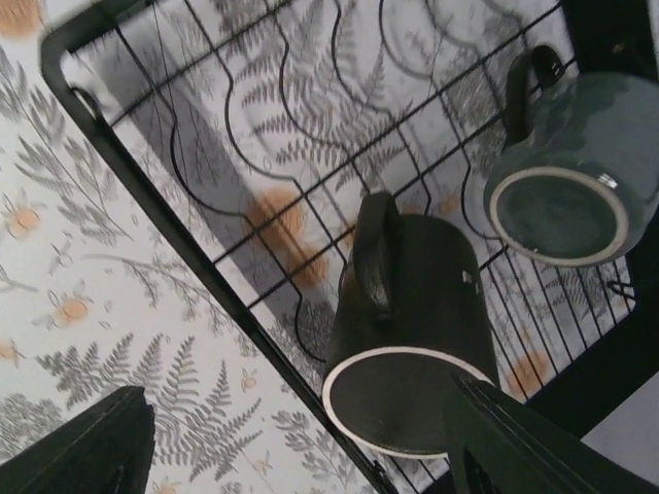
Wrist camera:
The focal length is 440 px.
- Without moving the handle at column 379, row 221, would the gripper need to be moved left to get in line with it? Reply YES or NO.
= NO.
- In the camera view, which horizontal direction from the gripper is the black mug at column 410, row 337 in?
= right
- State whether the handle lies to the right or left of the dark grey-green mug at column 580, row 174 as seen in the image.
= left
- Does moving the gripper forward 17cm result in the fingertips passing the black mug at column 410, row 337? Reply YES or NO.
= YES.
- Up or down: where is the black mug at column 410, row 337 in the image relative to the handle?
= down
